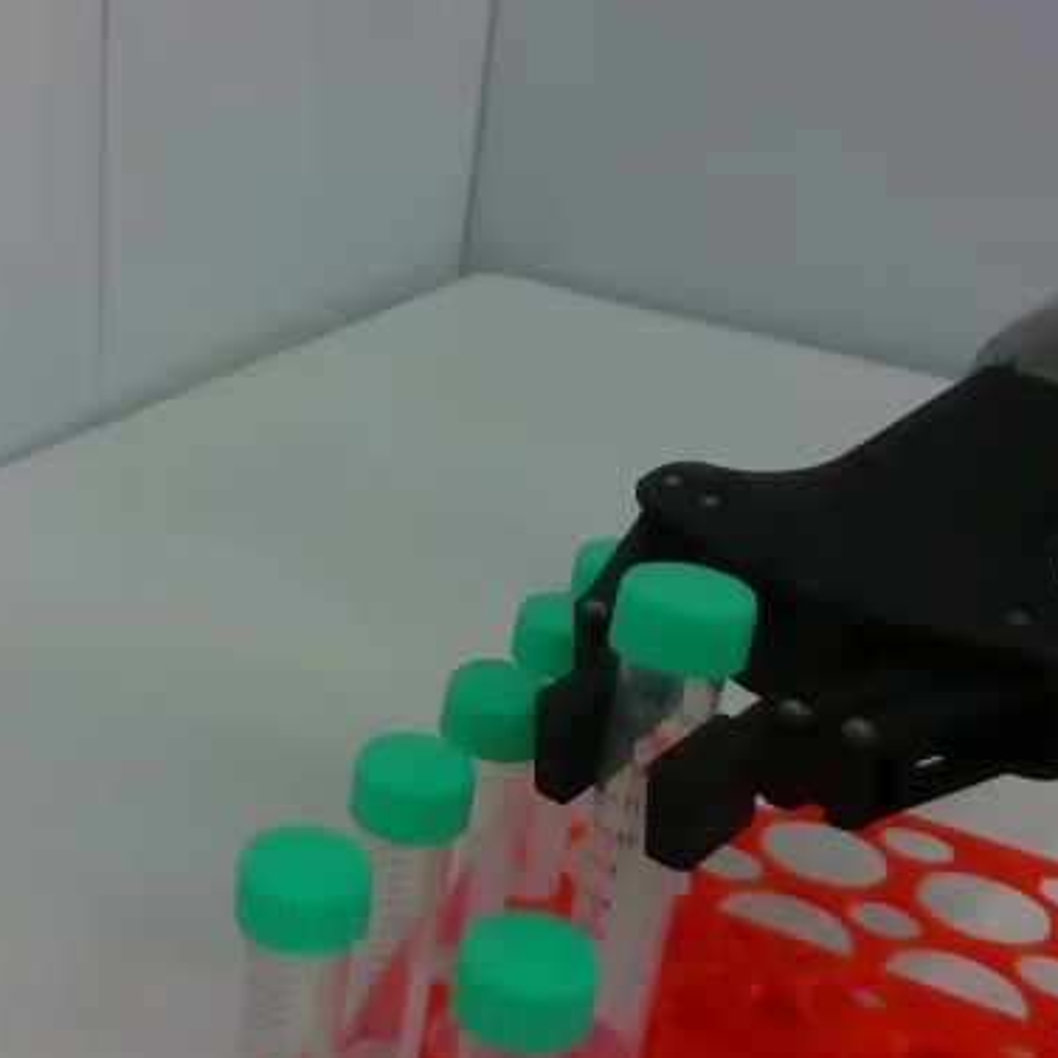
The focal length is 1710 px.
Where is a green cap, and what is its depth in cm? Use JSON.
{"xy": [524, 986], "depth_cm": 24.5}
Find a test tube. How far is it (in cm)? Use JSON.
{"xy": [305, 879], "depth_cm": 26.2}
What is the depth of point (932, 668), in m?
0.306
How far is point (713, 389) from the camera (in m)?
0.893
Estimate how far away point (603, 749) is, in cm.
30.3
